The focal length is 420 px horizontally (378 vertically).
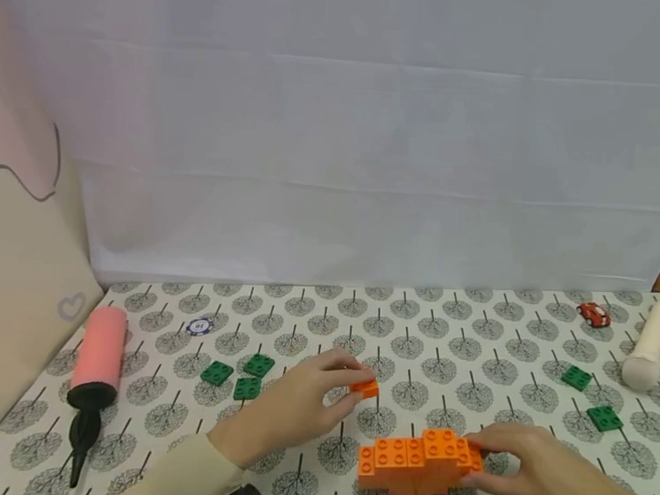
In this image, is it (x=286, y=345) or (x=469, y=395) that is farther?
(x=286, y=345)

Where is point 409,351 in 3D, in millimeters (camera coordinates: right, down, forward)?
(119, 173, 615)

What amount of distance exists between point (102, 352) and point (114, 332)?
0.145 ft

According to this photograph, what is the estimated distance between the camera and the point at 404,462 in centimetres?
40.2

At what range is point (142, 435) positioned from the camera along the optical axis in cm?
53.8

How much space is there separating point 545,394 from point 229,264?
54.6 cm

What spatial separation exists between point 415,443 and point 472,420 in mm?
140

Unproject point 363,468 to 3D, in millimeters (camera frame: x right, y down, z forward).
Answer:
(35, 247, 418)

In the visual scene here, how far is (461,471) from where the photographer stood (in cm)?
40.6

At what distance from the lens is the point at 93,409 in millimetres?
534

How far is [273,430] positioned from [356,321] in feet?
1.010

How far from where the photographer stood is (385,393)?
1.838 feet

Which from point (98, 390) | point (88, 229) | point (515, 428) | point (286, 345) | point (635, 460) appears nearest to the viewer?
point (515, 428)

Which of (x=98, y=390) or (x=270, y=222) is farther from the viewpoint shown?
(x=270, y=222)

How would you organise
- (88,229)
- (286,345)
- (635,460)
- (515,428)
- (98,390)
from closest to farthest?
(515,428), (635,460), (98,390), (286,345), (88,229)

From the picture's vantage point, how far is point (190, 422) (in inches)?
21.53

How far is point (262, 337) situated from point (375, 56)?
0.462m

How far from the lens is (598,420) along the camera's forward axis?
489 millimetres

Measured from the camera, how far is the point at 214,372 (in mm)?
598

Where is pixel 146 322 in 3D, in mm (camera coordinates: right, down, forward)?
(-284, 132, 699)

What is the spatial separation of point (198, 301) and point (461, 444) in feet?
1.627

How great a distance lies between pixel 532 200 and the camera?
0.624 metres
